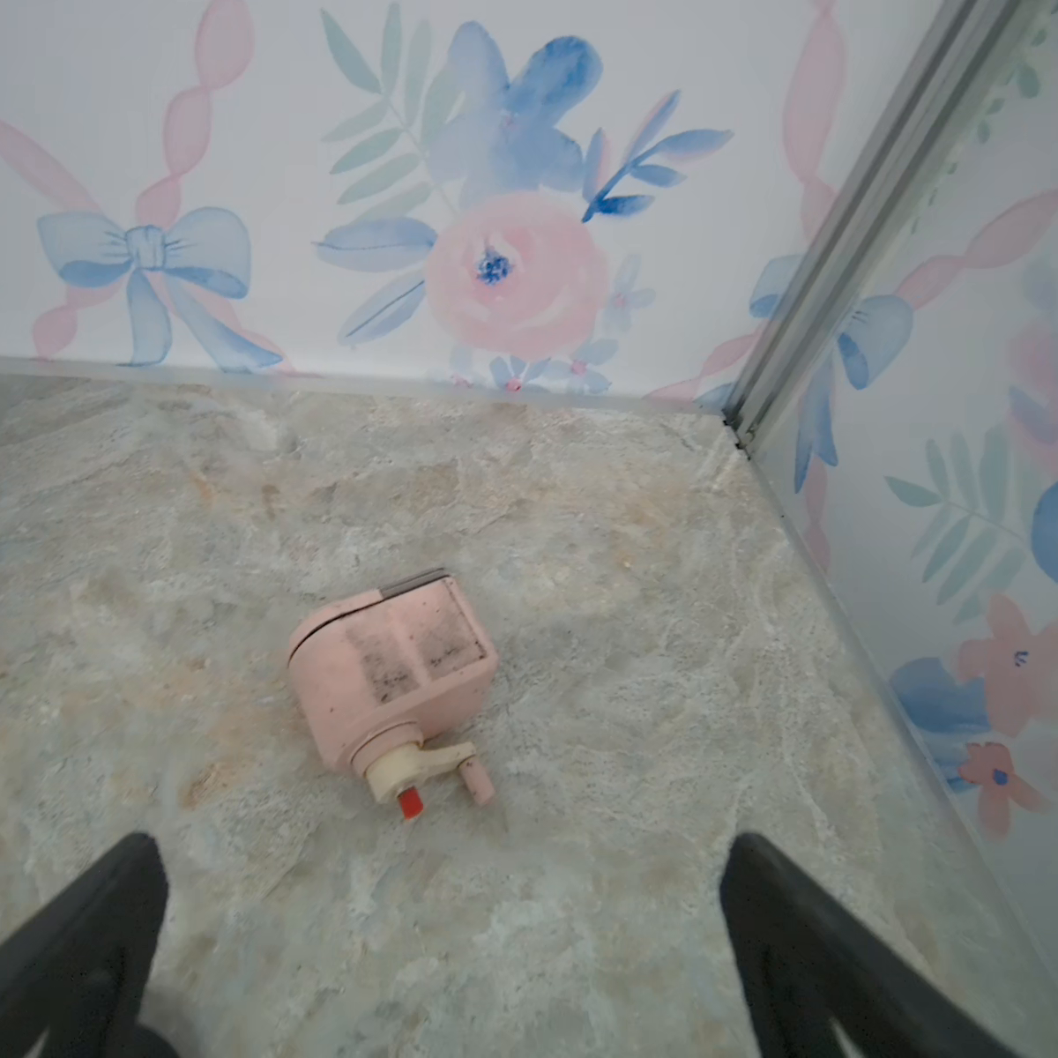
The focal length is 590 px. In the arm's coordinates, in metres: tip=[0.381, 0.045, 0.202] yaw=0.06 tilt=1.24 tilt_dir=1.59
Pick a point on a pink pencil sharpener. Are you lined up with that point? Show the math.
Pink pencil sharpener: pixel (390, 655)
Spot straight below the gripper: (392, 1033)
Error right in the image ≈ -0.014 m
Error up in the image ≈ 0.122 m
Image right, in the arm's axes = (cos(yaw), sin(yaw)) = (cos(0.06), sin(0.06)) = (0.998, 0.060)
Image up, in the arm's axes = (-sin(yaw), cos(yaw)) = (-0.060, 0.998)
Move = error right * image right + error up * image up = -0.014 * (0.998, 0.060) + 0.122 * (-0.060, 0.998) = (-0.021, 0.121) m
Goal = tip + move = (0.381, 0.045) + (-0.021, 0.121) = (0.360, 0.166) m
Length of the move = sqrt((-0.021)^2 + 0.121^2) = 0.123 m
Lined up (within 0.02 m)? 0.123 >= 0.02, so no
